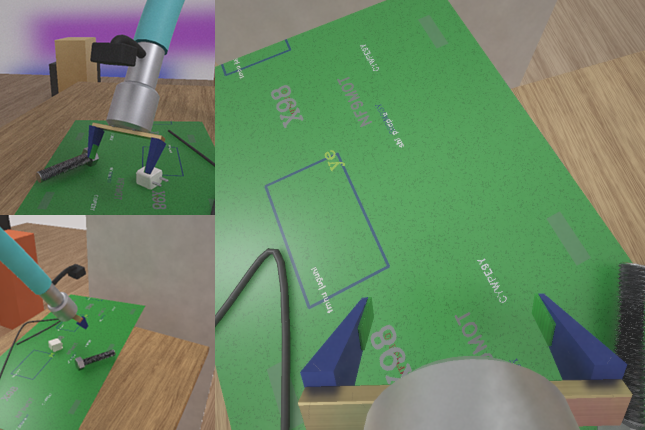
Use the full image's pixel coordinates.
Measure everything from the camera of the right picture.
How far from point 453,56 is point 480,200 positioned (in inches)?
6.24

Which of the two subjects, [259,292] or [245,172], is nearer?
[259,292]

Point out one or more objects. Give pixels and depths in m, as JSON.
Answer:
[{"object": "bolt", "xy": [633, 357], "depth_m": 0.167}]

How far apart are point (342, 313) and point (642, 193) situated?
0.277 m

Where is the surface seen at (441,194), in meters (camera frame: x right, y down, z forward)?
(0.011, -0.019, 0.219)

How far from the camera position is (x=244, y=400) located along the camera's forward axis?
191mm

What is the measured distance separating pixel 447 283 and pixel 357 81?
0.709 ft

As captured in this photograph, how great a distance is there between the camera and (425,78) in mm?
246

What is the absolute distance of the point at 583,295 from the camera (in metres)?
0.197

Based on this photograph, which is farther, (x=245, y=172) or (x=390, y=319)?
(x=245, y=172)

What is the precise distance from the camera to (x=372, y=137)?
0.233m

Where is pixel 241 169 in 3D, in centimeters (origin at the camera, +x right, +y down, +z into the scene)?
(-17.4, -4.3, 23.0)

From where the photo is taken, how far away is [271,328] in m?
0.200

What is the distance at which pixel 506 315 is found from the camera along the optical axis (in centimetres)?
19.6

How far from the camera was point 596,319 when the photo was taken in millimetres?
193

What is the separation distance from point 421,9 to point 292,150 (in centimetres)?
21.0

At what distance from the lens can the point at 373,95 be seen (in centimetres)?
24.3
